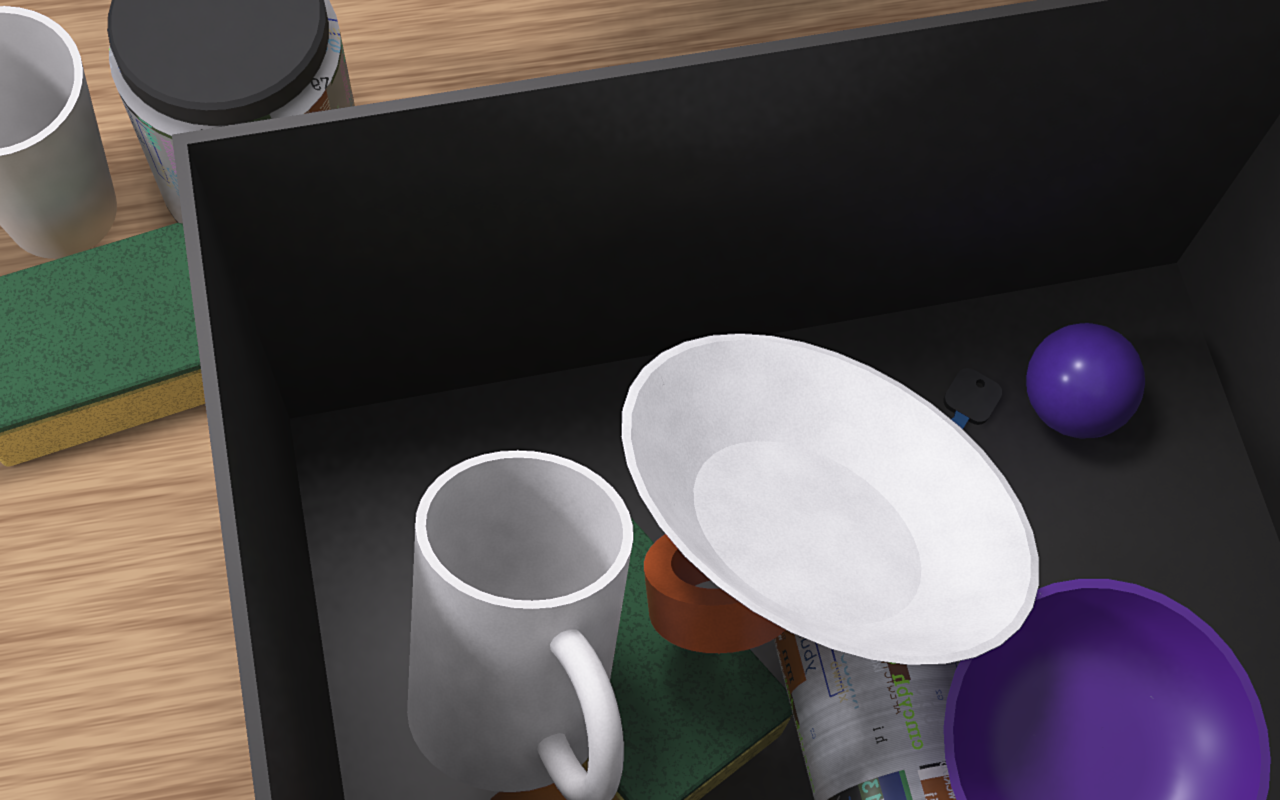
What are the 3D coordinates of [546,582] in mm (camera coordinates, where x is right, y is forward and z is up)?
(-31, 581, -60)

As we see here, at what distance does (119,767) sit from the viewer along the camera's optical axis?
673 millimetres

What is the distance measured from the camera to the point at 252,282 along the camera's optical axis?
617 mm

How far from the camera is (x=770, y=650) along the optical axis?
0.699 m

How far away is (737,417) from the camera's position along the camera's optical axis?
1.944ft

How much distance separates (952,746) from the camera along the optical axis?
540 mm

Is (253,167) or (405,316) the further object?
(405,316)

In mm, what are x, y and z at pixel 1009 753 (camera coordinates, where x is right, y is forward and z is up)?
(119, 564, -114)

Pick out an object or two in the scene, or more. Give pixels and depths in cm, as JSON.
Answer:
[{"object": "mug", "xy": [519, 652], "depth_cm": 51.3}, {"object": "ball", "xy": [1085, 380], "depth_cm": 70.2}]

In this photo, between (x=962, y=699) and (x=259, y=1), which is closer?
(x=962, y=699)

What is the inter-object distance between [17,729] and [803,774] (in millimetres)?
304

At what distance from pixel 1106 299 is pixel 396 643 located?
1.113 ft

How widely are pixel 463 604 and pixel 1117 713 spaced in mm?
221

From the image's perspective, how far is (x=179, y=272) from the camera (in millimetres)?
714

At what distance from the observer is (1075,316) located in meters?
0.763

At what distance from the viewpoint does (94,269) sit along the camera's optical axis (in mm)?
713

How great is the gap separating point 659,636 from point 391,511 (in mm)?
152

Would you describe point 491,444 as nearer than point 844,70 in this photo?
No
